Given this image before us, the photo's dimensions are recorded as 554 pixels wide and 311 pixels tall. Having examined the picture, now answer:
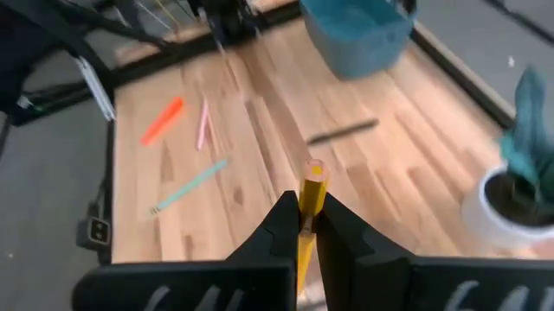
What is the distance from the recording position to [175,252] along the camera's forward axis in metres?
0.482

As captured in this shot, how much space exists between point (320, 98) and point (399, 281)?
22.92 inches

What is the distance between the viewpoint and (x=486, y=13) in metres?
1.844

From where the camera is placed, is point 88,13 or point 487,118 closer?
point 487,118

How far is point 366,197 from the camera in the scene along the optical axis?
471 millimetres

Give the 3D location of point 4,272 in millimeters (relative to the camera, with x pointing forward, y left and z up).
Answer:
(1484, 1475, -622)

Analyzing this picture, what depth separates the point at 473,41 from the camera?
174.0 cm

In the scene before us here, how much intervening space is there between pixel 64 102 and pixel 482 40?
85.05 inches

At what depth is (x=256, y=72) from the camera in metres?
0.681

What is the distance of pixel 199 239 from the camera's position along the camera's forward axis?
0.486 m

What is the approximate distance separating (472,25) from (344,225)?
7.529 feet

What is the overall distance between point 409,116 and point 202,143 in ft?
1.379

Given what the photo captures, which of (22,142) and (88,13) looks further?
(22,142)

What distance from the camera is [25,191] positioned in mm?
1757

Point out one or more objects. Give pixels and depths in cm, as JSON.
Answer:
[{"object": "yellow pencil", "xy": [309, 203], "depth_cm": 8.8}]

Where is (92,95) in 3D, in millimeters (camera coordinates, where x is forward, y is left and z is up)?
(746, 510, 163)

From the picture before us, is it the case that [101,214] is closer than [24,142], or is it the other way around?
[101,214]

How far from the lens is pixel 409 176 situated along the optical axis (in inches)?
18.73
